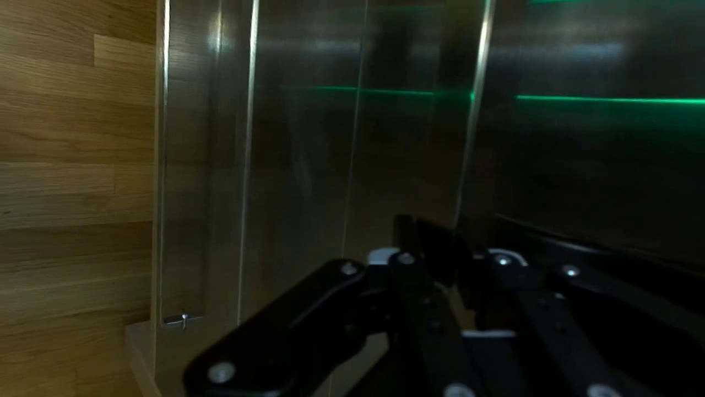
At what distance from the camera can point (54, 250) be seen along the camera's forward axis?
2.357ft

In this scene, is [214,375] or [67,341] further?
[67,341]

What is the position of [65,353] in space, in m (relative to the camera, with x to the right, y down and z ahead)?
(-0.543, 0.288, 0.758)

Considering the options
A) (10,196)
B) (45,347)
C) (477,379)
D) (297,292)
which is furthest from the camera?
(45,347)

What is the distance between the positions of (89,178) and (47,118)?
0.117 meters

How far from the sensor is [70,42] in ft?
2.233

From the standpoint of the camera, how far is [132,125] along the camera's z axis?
0.760m

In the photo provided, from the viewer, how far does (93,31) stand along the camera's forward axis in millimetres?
697

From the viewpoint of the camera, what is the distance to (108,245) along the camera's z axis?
770 mm

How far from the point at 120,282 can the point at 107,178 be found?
207 mm

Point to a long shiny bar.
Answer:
(473, 105)

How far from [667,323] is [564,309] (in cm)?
2.5

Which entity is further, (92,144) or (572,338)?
(92,144)

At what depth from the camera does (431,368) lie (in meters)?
0.074

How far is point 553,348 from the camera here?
0.265 feet

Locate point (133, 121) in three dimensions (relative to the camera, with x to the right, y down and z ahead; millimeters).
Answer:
(-417, -147, 760)

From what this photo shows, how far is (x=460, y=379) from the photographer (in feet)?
0.235

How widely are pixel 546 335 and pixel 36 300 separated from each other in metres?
0.885

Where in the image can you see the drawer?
(597, 160)
